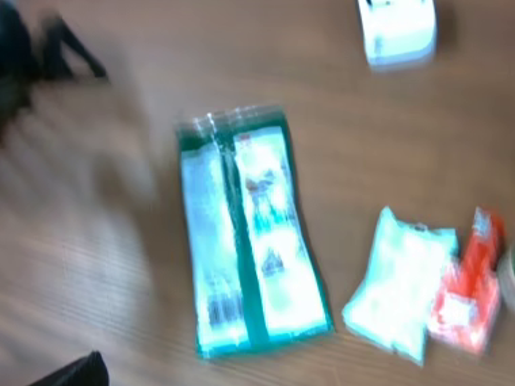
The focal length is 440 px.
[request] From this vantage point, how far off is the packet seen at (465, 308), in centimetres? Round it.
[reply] 44 cm
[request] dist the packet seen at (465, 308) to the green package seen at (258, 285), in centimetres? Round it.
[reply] 21 cm
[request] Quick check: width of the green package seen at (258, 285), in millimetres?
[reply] 128 mm
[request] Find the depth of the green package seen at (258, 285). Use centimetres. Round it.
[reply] 47 cm
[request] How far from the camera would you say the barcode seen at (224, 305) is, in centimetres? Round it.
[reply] 46 cm
